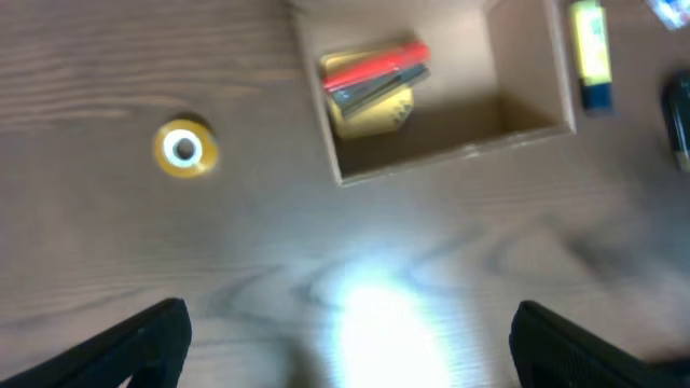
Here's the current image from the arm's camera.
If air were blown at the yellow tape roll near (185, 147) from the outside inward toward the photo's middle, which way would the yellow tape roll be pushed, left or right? right
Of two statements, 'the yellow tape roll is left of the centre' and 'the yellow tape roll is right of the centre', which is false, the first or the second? the second
